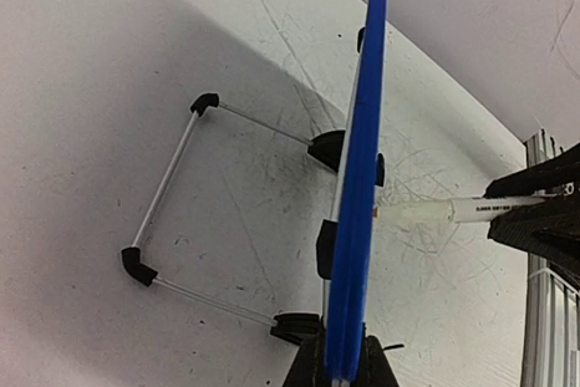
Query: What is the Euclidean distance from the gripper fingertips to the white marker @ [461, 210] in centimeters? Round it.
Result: 8cm
